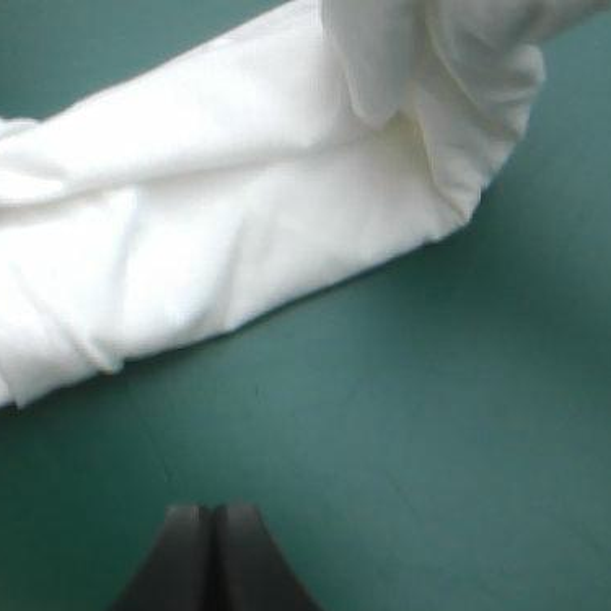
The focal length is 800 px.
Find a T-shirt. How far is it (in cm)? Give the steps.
Pixel: (202, 228)
Edges: (216, 37), (302, 295)
Size in the image = √((302 - 216)² + (295 - 37)²) = 272 px
True size ≈ 13.1 cm
Distance from the camera = focal length × true size / size in the image = 800 × 13.1 / 272 = 38.5 cm
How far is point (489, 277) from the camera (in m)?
0.358
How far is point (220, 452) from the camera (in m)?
0.351
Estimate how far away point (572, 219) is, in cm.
36.0
